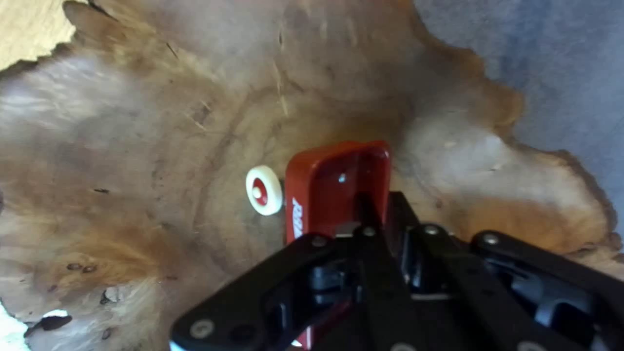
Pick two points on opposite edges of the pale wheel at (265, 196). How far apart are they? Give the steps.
Actual span ≈ 2.5 cm
Edge pixels: (255, 166), (272, 214)
Span in the image = sqrt((272 - 255)^2 + (214 - 166)^2) = 51 px
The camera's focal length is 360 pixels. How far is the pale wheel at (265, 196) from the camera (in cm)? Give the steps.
Depth = focal length * actual span / span in the image = 360 * 2.5 / 51 = 17.6 cm
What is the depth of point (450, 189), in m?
0.186
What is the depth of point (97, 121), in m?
0.152
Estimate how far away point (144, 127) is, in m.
0.162
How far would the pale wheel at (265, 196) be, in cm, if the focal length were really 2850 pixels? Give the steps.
Depth = focal length * actual span / span in the image = 2850 * 2.5 / 51 = 139.7 cm
